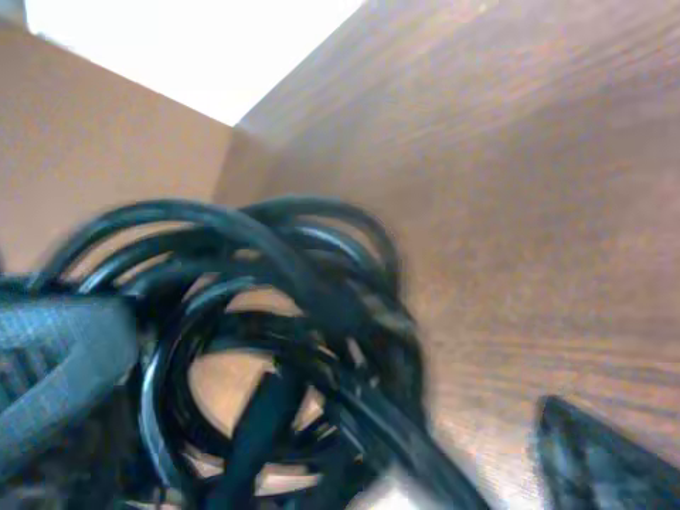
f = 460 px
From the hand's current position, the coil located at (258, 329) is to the left.
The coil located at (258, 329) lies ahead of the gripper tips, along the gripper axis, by 1.2 in.
